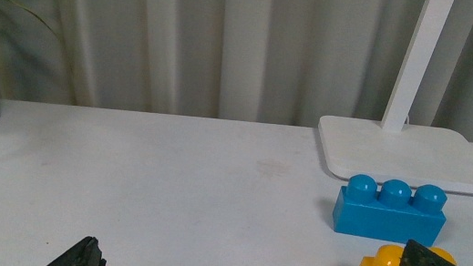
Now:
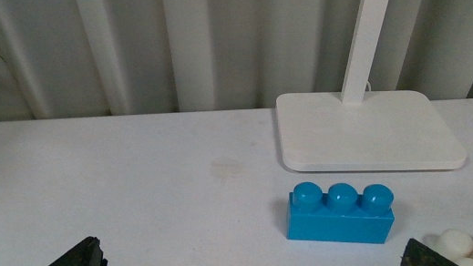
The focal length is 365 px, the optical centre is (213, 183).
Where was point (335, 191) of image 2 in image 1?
[390, 186]
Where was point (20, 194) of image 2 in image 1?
[69, 163]
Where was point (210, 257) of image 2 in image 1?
[258, 237]
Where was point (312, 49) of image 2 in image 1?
[357, 79]
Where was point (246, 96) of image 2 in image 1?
[285, 119]
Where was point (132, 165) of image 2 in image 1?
[179, 154]
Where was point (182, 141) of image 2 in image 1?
[228, 142]
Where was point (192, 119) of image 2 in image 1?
[237, 127]
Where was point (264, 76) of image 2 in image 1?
[307, 101]
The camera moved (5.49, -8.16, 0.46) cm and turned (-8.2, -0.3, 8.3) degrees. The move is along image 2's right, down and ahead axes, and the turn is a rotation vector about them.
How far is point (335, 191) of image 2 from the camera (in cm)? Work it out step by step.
Same point in image 1: (390, 186)
Lens distortion: small
Corrected for the turn = (390, 186) rotated by (8.2, 0.3, -8.3) degrees = (390, 107)
Disparity in y = 107 - 191 = -84 px
Pixels from centre = 107 - 183 = -76 px
Depth = (focal length * move down - pixels from centre * move ahead) / disparity = (365 * (-8.16) - (-76) * 0.46) / (-84) = (-2978.4 - (-34.96)) / (-84) = -2943.44 / (-84) = 35.0 cm
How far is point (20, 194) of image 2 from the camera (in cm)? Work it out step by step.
Same point in image 1: (69, 163)
Lens distortion: small
Corrected for the turn = (69, 163) rotated by (8.2, 0.3, -8.3) degrees = (64, 131)
Disparity in y = 131 - 194 = -63 px
Pixels from centre = 131 - 183 = -52 px
Depth = (focal length * move down - pixels from centre * move ahead) / disparity = (365 * (-8.16) - (-52) * 0.46) / (-63) = (-2978.4 - (-23.92)) / (-63) = -2954.48 / (-63) = 46.9 cm
